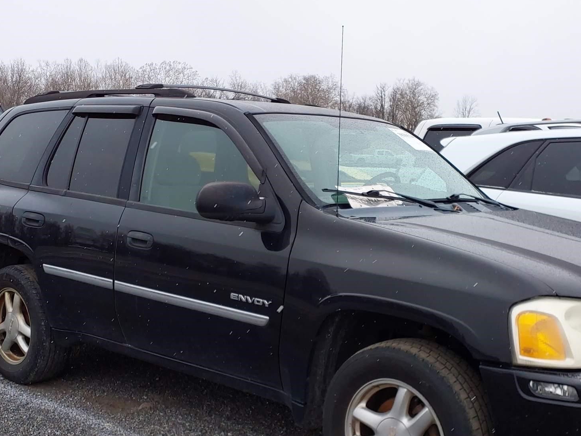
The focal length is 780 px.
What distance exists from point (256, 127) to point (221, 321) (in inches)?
36.7

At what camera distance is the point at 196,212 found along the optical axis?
380 centimetres

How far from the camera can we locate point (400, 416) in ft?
9.64

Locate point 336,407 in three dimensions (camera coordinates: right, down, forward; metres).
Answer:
(0.19, 0.76, 3.11)

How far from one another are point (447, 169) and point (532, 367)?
196 cm

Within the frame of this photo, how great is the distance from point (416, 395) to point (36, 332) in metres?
2.55

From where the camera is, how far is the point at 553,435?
2.65m

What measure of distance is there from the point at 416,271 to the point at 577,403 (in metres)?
0.75

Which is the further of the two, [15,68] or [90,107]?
[15,68]

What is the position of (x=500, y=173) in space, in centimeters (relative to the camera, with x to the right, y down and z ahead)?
(157, -33, 583)

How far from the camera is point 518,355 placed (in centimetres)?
269

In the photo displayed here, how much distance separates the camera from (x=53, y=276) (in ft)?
14.4

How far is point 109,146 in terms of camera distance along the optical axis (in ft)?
14.2

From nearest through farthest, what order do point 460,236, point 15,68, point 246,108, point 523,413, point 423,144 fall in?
point 523,413 < point 460,236 < point 246,108 < point 423,144 < point 15,68

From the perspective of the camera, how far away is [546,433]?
2658mm

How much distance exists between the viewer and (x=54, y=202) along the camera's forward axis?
4450 millimetres

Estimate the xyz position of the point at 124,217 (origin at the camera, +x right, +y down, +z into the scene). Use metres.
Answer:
(-0.84, 0.00, 4.04)

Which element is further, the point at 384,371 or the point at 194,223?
the point at 194,223

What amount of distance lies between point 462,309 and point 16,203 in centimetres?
293

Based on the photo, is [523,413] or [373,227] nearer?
[523,413]

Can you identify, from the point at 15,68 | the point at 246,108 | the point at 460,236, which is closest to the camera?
the point at 460,236

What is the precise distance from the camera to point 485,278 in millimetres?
2817

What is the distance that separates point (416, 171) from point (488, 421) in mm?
1737
